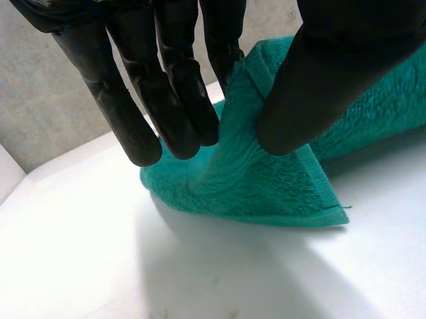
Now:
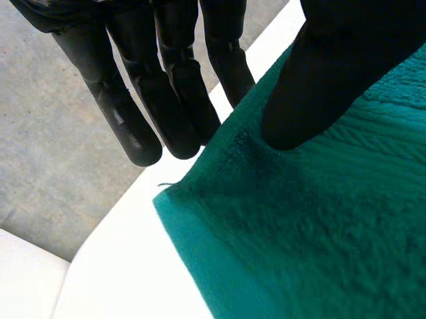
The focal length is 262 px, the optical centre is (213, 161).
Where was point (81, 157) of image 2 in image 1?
[72, 97]
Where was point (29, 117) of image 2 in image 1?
[45, 50]
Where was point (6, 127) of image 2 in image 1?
[23, 50]
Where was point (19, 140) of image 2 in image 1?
[29, 64]
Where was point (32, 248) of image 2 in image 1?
[1, 150]
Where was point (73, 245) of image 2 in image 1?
[34, 162]
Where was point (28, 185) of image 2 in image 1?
[20, 100]
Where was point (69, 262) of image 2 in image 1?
[26, 173]
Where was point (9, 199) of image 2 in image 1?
[0, 104]
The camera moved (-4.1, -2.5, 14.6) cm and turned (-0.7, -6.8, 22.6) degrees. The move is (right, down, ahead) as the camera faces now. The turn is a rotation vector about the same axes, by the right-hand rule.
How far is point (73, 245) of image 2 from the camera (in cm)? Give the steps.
In image 1: (34, 162)
Lens distortion: small
Without the rotation = (34, 162) rotated by (0.7, 6.8, -22.6) degrees = (88, 217)
Parallax in y = 217 - 245 = -28 px
Pixels from centre = 217 - 161 = 56 px
Depth = (focal length * move down - pixels from centre * move ahead) / parallax = (262 * (-2.5) - 56 * 14.6) / (-28) = (-655 - 817.6) / (-28) = -1472.6 / (-28) = 52.6 cm
